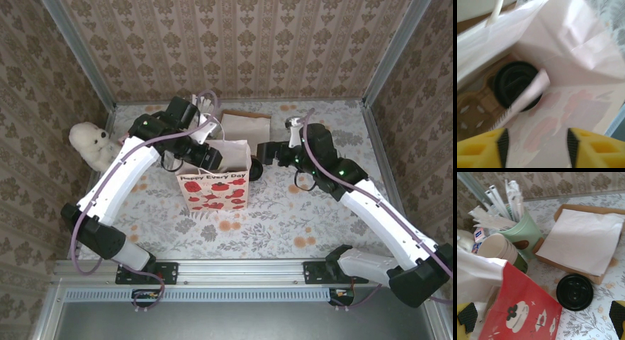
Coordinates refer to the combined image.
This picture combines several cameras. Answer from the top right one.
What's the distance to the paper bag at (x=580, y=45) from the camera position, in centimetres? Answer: 14.4 centimetres
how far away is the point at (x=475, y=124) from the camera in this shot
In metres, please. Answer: 0.305 metres
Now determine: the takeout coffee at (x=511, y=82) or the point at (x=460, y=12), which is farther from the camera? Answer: The point at (x=460, y=12)
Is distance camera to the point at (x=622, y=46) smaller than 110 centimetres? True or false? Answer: True
